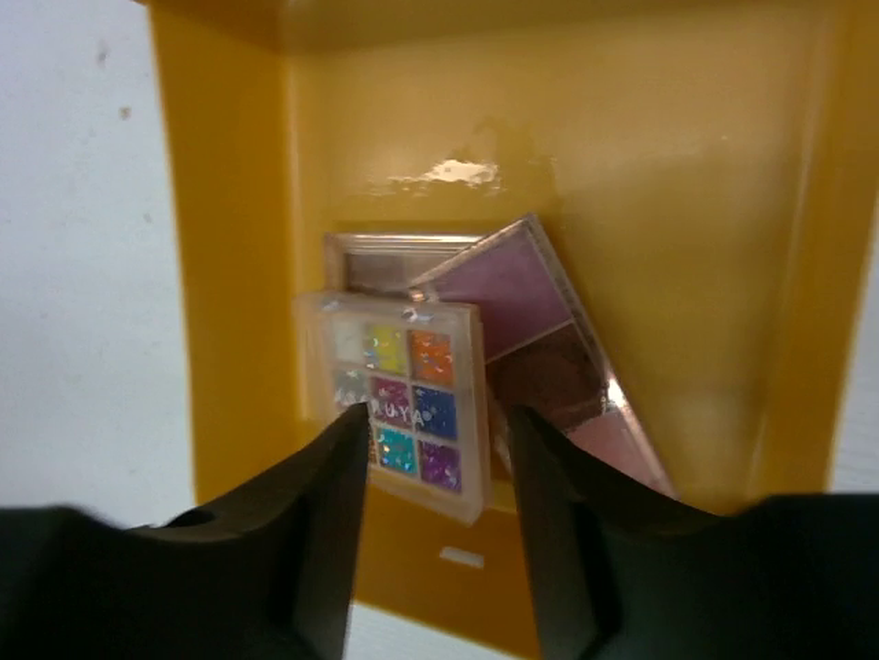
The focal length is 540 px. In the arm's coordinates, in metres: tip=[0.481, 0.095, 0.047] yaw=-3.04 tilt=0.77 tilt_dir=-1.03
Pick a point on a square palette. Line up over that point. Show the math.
Square palette: at (547, 360)
Where the gripper would land: (465, 399)
Error right in the image ≈ 0.020 m
Error up in the image ≈ 0.009 m
Image right, in the arm's axes = (cos(yaw), sin(yaw)) = (cos(-3.04), sin(-3.04)) = (-0.995, -0.101)
Image up, in the arm's axes = (-sin(yaw), cos(yaw)) = (0.101, -0.995)
Move = error right × image right + error up × image up = 0.020 × (-0.995, -0.101) + 0.009 × (0.101, -0.995) = (-0.019, -0.011) m
Target = tip + move = (0.481, 0.095) + (-0.019, -0.011) = (0.462, 0.084) m
Distance to move = √((-0.019)² + (-0.011)²) = 0.022 m
Lined up already (within 0.02 m)? 0.022 ≥ 0.02, so no
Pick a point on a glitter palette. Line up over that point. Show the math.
Glitter palette: at (404, 358)
Where the gripper would land: (465, 399)
Error right in the image ≈ -0.021 m
Error up in the image ≈ 0.012 m
Image right, in the arm's axes = (cos(yaw), sin(yaw)) = (cos(-3.04), sin(-3.04)) = (-0.995, -0.101)
Image up, in the arm's axes = (-sin(yaw), cos(yaw)) = (0.101, -0.995)
Move = error right × image right + error up × image up = -0.021 × (-0.995, -0.101) + 0.012 × (0.101, -0.995) = (0.022, -0.010) m
Target = tip + move = (0.481, 0.095) + (0.022, -0.010) = (0.503, 0.085) m
Distance to move = √(0.022² + (-0.010)²) = 0.024 m
Lined up already (within 0.02 m)? 0.024 ≥ 0.02, so no
